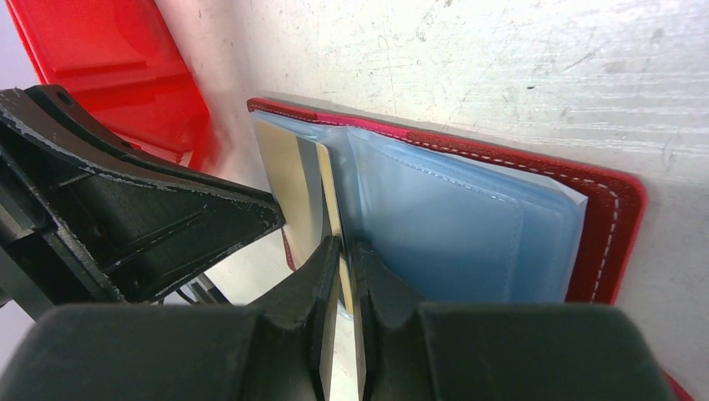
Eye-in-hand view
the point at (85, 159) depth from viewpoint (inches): 5.5
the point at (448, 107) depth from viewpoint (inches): 3.9
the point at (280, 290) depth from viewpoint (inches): 3.5
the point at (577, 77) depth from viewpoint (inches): 2.8
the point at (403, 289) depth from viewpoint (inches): 3.5
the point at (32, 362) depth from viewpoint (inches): 1.2
